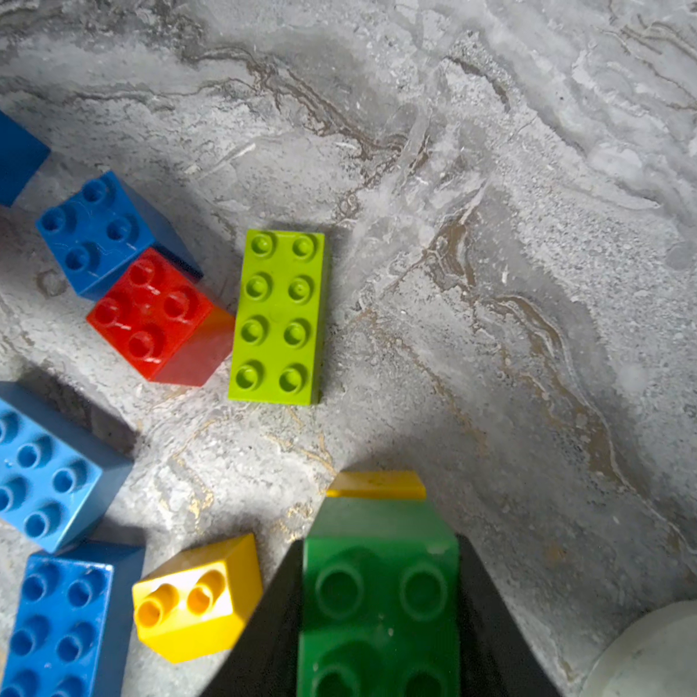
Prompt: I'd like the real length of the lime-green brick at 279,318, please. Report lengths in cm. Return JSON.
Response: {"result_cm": 6.3}

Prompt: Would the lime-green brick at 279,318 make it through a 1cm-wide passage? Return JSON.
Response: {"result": false}

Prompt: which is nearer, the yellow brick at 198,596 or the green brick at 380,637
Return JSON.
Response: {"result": "green brick"}

